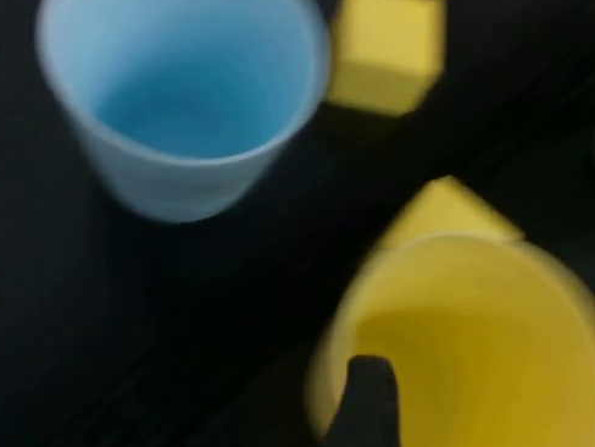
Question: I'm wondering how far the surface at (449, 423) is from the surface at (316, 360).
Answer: Approximately 5.7 centimetres.

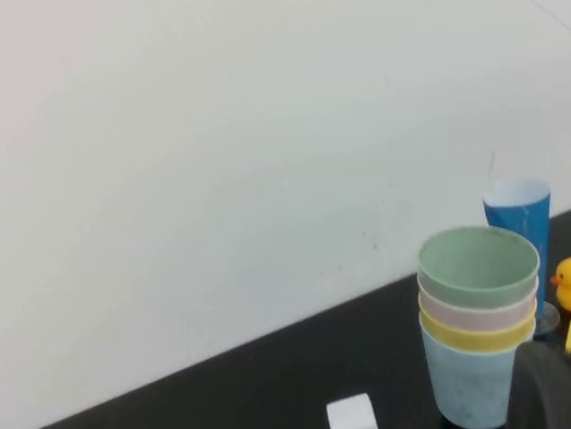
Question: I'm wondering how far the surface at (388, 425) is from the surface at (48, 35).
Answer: Approximately 39.9 centimetres.

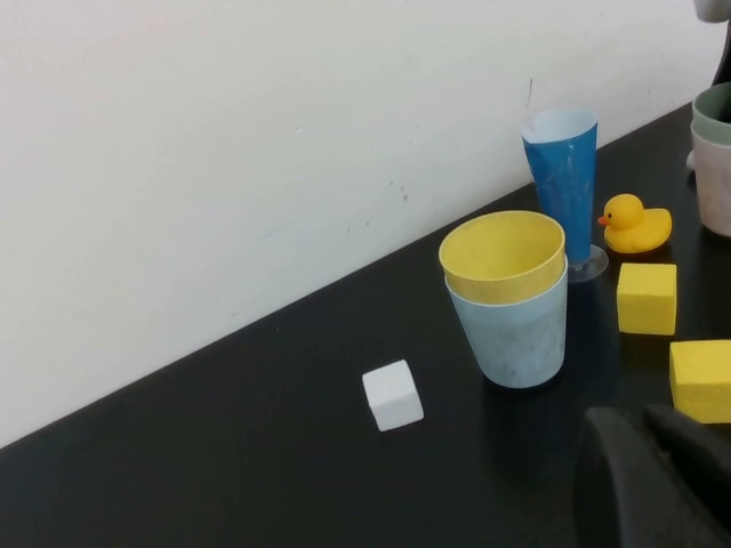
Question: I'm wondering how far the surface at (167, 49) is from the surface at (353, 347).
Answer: Approximately 27.2 centimetres.

